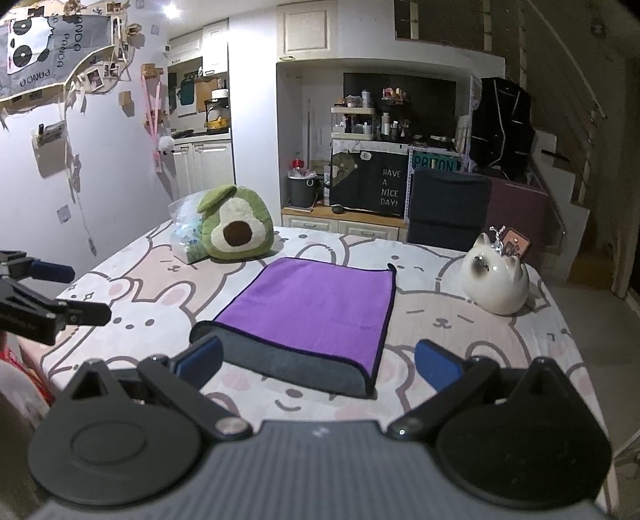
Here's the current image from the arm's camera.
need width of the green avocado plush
Around 0.170 meters

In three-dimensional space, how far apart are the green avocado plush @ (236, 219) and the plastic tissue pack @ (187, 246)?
Around 0.138 meters

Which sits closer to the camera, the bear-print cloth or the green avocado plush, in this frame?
The bear-print cloth

